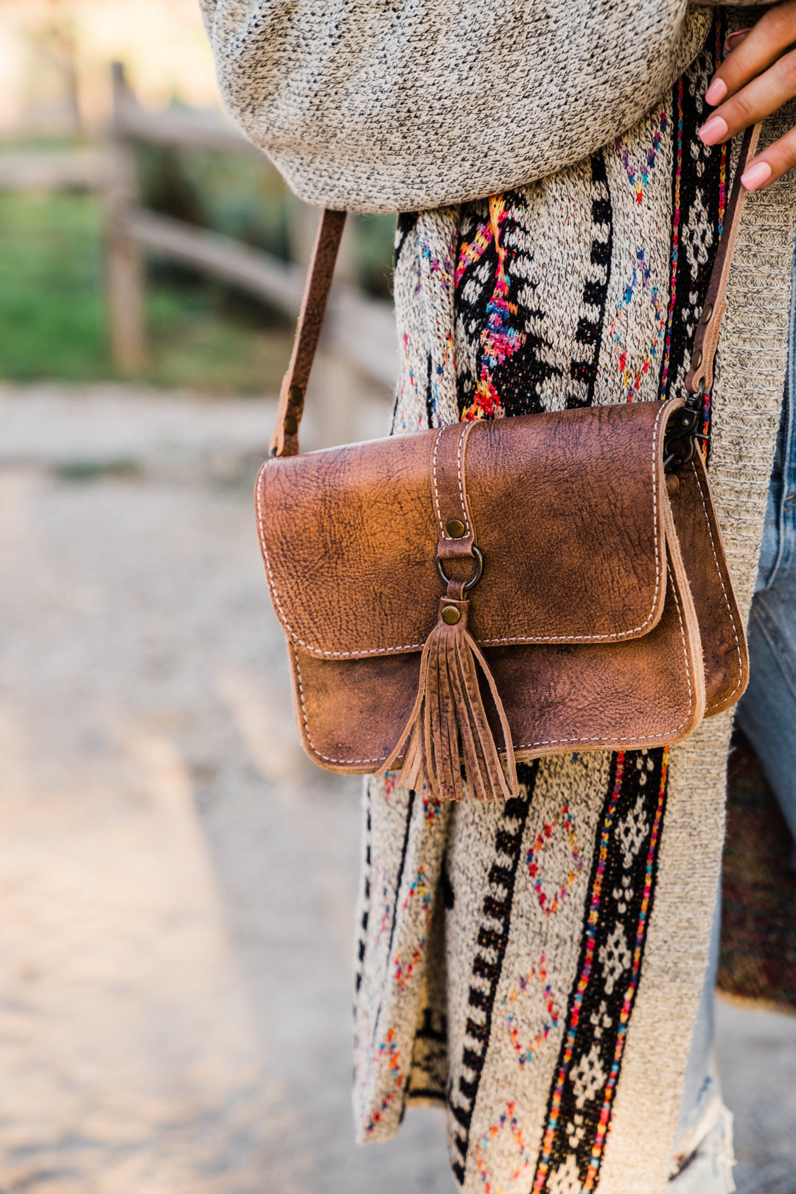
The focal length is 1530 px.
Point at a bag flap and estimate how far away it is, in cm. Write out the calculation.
Pixel: (522, 528)
Endpoints: (267, 560), (661, 510)
Size in the image = sqrt((661 - 267)^2 + (560 - 510)^2) = 397 px
Physical size ≈ 22.0 cm
Distance = focal length * physical size / size in the image = 1530 * 22.0 / 397 = 84.8 cm
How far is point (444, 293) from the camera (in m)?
0.869
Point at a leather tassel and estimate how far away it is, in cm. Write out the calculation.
Pixel: (455, 719)
Endpoints: (445, 597), (460, 797)
Size in the image = sqrt((460 - 445)^2 + (797 - 597)^2) = 201 px
Physical size ≈ 11.2 cm
Distance = focal length * physical size / size in the image = 1530 * 11.2 / 201 = 85.3 cm
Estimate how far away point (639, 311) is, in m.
0.839
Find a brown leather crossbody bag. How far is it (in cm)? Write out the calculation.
Pixel: (500, 578)
Endpoints: (281, 621), (715, 531)
Size in the image = sqrt((715 - 281)^2 + (621 - 531)^2) = 443 px
Physical size ≈ 24.6 cm
Distance = focal length * physical size / size in the image = 1530 * 24.6 / 443 = 85.0 cm
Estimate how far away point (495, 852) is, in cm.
91.4
